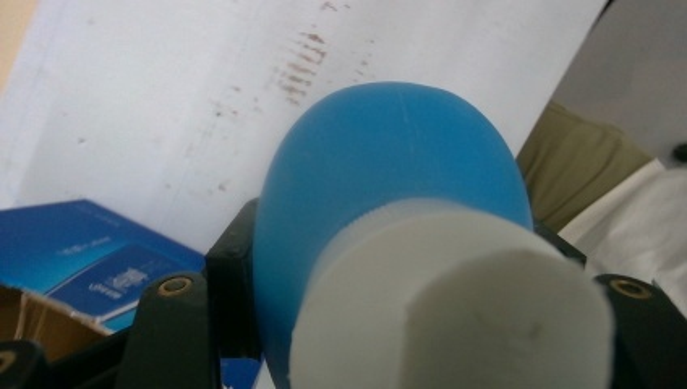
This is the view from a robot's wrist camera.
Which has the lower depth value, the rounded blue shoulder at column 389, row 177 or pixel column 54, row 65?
the rounded blue shoulder at column 389, row 177
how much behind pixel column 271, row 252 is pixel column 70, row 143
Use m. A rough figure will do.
around 0.28 meters
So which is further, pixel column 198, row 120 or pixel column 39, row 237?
pixel column 198, row 120
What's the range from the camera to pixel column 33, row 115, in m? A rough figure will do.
around 0.37 meters
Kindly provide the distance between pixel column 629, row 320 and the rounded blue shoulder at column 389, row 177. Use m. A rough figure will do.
around 0.06 meters
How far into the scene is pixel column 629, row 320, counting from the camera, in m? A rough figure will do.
around 0.07 meters
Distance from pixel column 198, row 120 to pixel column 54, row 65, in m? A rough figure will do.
around 0.16 meters
